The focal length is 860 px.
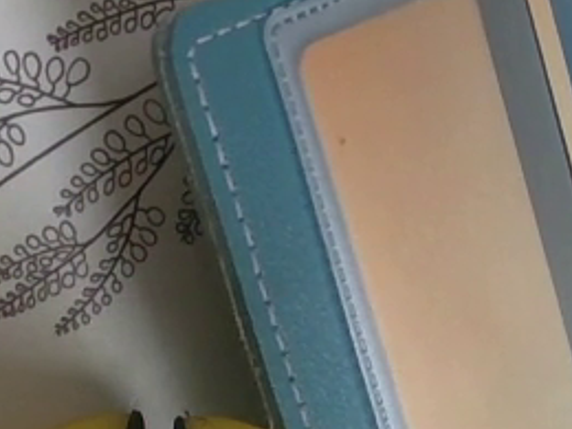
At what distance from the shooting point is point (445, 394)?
0.359 ft

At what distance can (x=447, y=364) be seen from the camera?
0.11m

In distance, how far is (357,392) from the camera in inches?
3.90

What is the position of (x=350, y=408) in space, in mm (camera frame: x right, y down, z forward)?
(7, 21, 98)

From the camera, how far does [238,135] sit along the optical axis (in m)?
0.09

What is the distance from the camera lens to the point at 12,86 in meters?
0.09

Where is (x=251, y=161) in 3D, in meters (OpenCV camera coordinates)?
(-0.004, -0.006, 0.090)

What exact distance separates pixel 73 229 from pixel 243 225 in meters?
0.02

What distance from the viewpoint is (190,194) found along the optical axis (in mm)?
102

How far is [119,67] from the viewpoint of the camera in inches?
3.76

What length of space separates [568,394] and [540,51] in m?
0.05

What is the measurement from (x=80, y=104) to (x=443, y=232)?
0.05 metres

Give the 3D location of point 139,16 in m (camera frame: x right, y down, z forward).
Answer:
(-0.017, -0.023, 0.097)

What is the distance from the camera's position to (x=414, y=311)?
10.5 centimetres

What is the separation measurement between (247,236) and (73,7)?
0.03 metres

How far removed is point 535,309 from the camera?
0.402 ft

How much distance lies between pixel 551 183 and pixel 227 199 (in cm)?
5.7

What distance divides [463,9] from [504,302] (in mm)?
38
